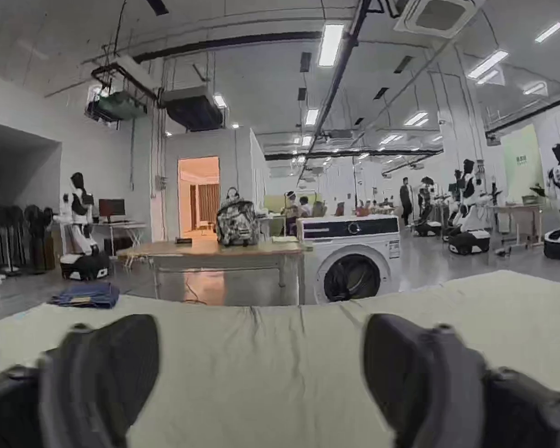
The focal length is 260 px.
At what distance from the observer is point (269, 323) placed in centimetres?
78.1

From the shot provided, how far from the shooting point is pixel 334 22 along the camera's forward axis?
2845mm

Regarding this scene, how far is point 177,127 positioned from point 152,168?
1495mm

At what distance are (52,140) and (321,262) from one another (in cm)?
500.5

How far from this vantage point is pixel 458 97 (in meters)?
5.31

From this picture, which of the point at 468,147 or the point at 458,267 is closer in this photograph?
the point at 458,267

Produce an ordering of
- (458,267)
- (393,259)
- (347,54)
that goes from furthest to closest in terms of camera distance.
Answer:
(347,54) → (458,267) → (393,259)

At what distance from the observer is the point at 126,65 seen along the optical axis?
315.5 centimetres

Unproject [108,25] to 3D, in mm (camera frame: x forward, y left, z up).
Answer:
(3701, 3722, 4311)

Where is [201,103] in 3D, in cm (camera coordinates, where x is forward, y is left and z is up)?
(491.7, 164.7, 254.1)

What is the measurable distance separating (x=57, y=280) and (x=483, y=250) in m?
6.53

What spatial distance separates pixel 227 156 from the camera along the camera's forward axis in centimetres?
631.8

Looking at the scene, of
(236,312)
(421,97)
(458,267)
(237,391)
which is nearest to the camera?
(237,391)

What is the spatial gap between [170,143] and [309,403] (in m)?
7.00

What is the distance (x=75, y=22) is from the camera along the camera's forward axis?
3.22 m

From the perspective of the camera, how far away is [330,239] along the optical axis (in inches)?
56.86

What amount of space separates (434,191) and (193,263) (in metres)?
6.80

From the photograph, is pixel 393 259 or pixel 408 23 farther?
pixel 408 23

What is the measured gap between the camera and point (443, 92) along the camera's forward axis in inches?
216.01

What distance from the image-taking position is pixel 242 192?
6366 mm

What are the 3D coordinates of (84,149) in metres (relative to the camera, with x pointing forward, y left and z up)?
(4.209, 4.047, 1.482)

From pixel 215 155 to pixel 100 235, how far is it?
341.8cm
